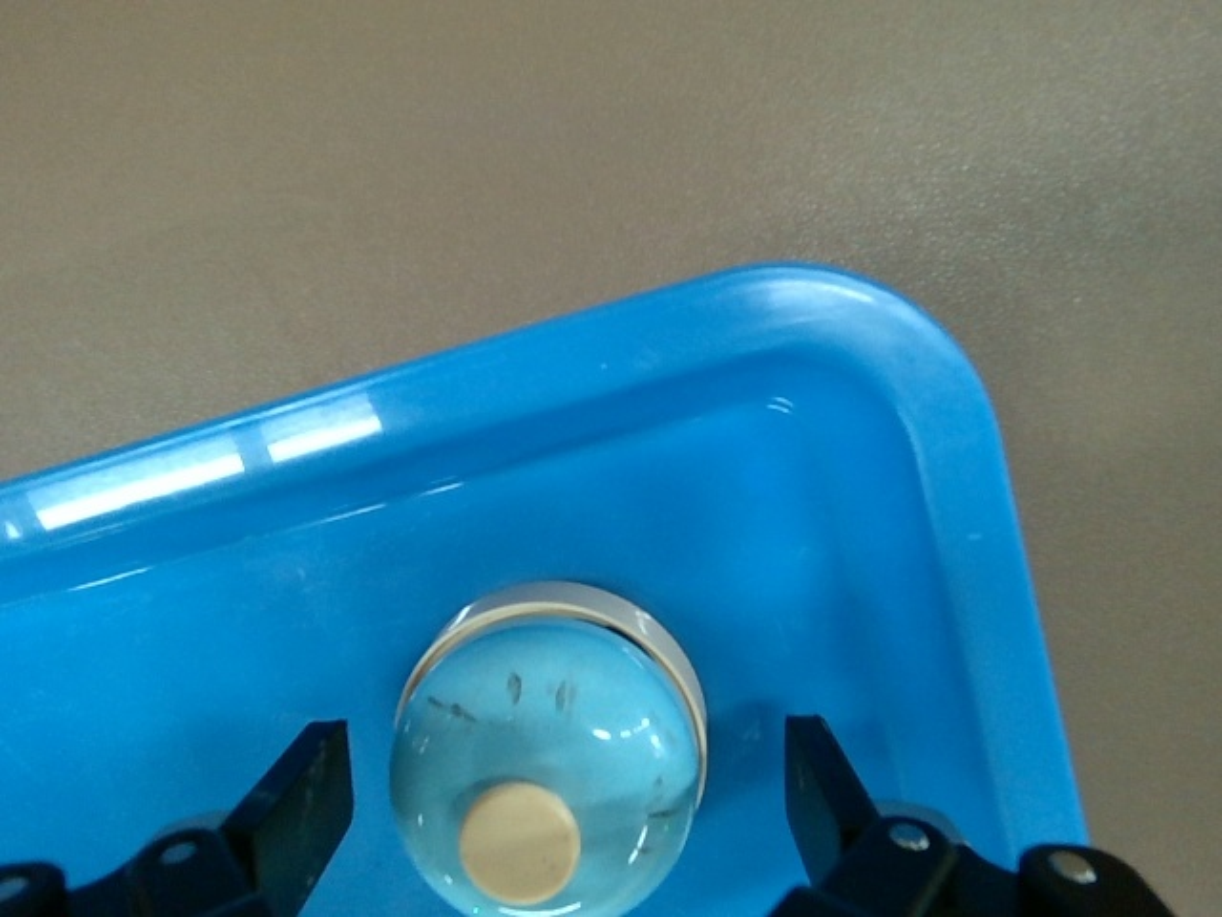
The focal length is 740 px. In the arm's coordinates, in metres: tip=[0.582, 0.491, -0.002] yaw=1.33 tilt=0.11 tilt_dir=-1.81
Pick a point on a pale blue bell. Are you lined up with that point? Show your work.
Pale blue bell: pixel (550, 740)
Where the gripper would land: (567, 730)
Error right in the image ≈ 0.004 m
Error up in the image ≈ 0.017 m
Image right, in the arm's axes = (cos(yaw), sin(yaw)) = (cos(1.33), sin(1.33)) = (0.238, 0.971)
Image up, in the arm's axes = (-sin(yaw), cos(yaw)) = (-0.971, 0.238)
Move = error right × image right + error up × image up = 0.004 × (0.238, 0.971) + 0.017 × (-0.971, 0.238) = (-0.016, 0.008) m
Goal = tip + move = (0.582, 0.491) + (-0.016, 0.008) = (0.566, 0.499) m
Distance to move = √((-0.016)² + 0.008²) = 0.018 m
Lined up (within 0.02 m)? 0.018 < 0.02, so yes
